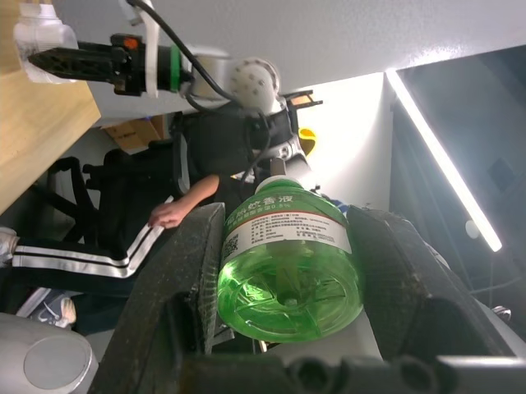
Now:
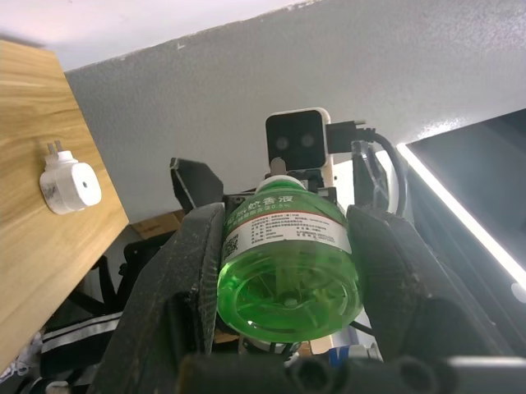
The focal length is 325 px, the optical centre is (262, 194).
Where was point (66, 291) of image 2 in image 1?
[28, 179]
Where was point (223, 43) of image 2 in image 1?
out of view
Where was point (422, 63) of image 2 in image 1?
out of view
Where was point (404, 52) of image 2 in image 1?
out of view
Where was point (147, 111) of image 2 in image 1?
out of view
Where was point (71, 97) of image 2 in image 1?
out of view
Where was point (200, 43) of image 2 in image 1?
out of view
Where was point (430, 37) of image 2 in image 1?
out of view
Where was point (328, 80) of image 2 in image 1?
out of view
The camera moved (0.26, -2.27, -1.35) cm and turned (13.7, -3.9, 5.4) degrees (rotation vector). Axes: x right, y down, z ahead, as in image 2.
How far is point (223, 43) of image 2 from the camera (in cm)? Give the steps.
Same point in image 1: out of view, so can't triangulate
Depth ~ 65.9 cm
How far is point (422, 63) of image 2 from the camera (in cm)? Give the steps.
Same point in image 1: out of view, so can't triangulate
Depth ~ 75.4 cm
